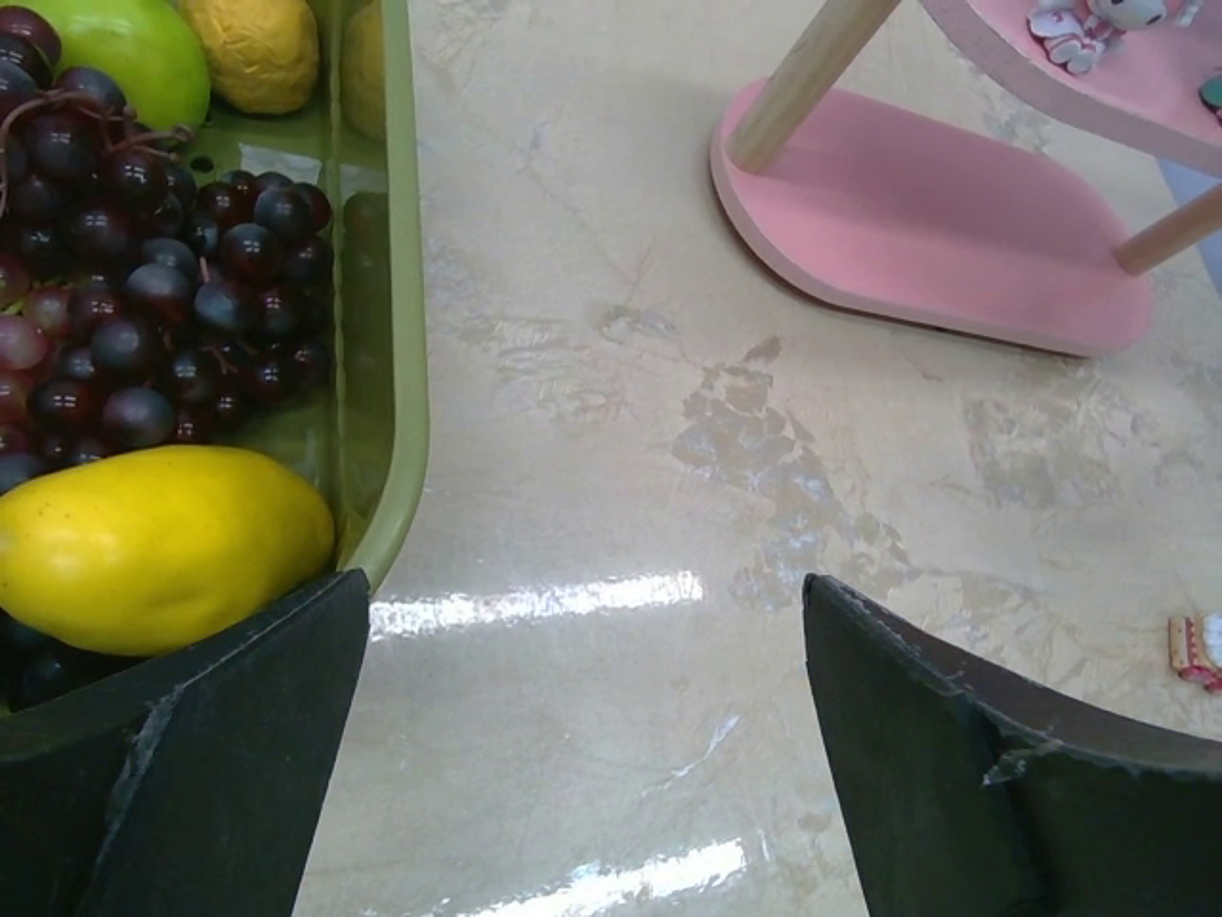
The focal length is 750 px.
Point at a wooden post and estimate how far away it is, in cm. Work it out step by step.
Position in the image: (833, 39)
Edges: (786, 57), (826, 90)
Span in pixels = sqrt((826 - 786)**2 + (90 - 57)**2) = 52 px
Actual span ~ 2.8 cm
Distance from the camera = focal length * actual span / span in pixels = 750 * 2.8 / 52 = 40.4 cm
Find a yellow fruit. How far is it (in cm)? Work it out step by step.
Position in the image: (260, 42)
Edges: (207, 57), (317, 57)
Span in pixels = 317 - 207 = 110 px
Actual span ~ 4.6 cm
Distance from the camera = focal length * actual span / span in pixels = 750 * 4.6 / 110 = 31.4 cm
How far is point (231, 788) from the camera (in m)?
0.096
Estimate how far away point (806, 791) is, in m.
0.371
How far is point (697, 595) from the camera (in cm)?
38.6
